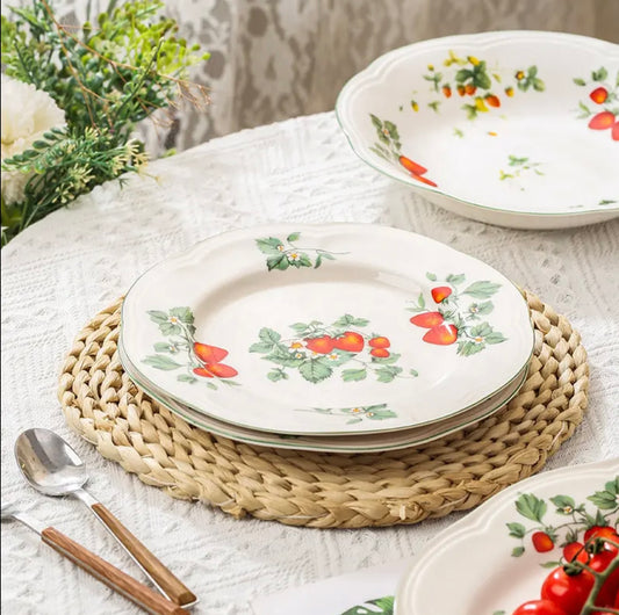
Less than 40 centimeters between the lens and the wooden spoon handle near column 110, row 574?
No.
How far into the scene is the plate with strawberry print near column 326, row 328, counting from the camera? No need to be exact.
104 centimeters.
For the spot at column 36, row 315 and the metal spoon near column 71, row 479, whose distance to the camera is larger?
The spot at column 36, row 315.
Which has the lower depth value, the spot at column 395, row 113 or the braided straw trivet?
The braided straw trivet.
How far is the spot at column 422, row 518 from where the picture was taken? No need to be exact.
92 centimeters.
What's the z-distance of the spot at column 342, row 503 from the camera? No need to be exact.
91 centimeters.
